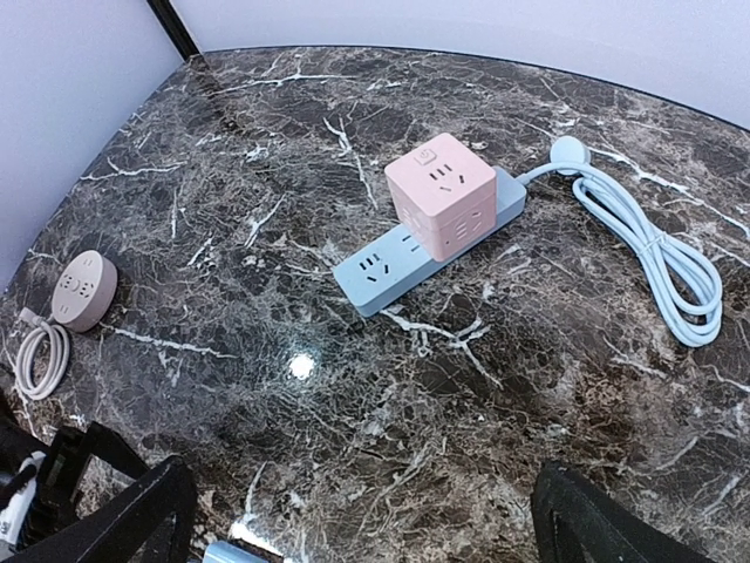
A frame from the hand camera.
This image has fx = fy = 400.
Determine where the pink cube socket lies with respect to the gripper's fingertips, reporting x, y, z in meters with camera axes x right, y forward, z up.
0.050, 0.164, 0.110
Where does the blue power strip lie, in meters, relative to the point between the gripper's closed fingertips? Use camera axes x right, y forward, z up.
0.036, 0.218, 0.075
